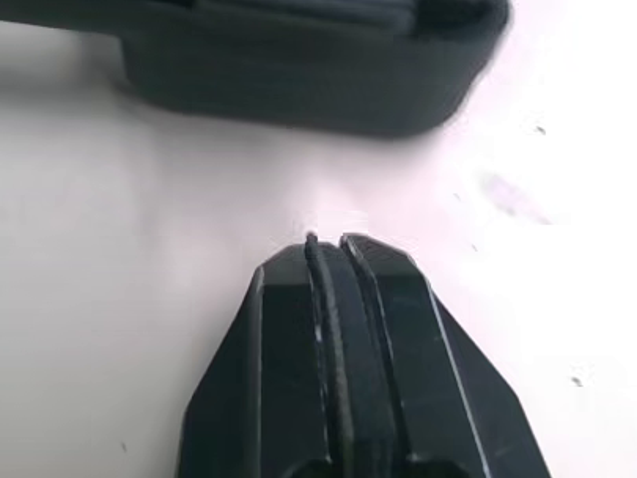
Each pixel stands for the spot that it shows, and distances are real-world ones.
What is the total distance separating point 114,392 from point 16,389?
0.014 metres

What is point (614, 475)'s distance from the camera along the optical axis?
93mm

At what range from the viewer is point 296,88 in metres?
0.107

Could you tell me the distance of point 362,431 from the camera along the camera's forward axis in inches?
2.35

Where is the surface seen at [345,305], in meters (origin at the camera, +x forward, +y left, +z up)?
(0.071, -0.003, -0.008)

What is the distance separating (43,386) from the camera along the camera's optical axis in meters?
0.090

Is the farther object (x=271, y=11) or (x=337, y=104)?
(x=337, y=104)

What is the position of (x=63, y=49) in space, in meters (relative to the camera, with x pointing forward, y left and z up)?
(0.119, 0.051, 0.038)

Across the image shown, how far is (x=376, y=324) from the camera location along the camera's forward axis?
0.227ft

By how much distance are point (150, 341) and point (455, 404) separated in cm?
5.1

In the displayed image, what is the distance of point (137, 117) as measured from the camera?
11.5 cm

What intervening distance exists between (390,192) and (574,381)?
0.044m

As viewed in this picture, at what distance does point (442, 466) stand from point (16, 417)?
0.062 m

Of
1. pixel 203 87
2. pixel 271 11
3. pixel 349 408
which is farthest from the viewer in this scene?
pixel 203 87

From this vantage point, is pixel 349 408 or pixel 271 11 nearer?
pixel 349 408

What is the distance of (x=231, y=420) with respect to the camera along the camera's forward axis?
0.199 ft

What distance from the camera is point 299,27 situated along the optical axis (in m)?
0.088

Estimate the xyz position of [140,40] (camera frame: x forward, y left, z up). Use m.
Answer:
(0.094, 0.028, 0.031)

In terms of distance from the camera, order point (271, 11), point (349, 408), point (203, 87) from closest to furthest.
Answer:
point (349, 408), point (271, 11), point (203, 87)

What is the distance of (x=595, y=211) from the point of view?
121 mm

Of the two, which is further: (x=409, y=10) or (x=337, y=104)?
(x=337, y=104)

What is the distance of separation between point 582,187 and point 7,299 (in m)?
0.107

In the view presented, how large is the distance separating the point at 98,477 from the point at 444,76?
0.266 ft
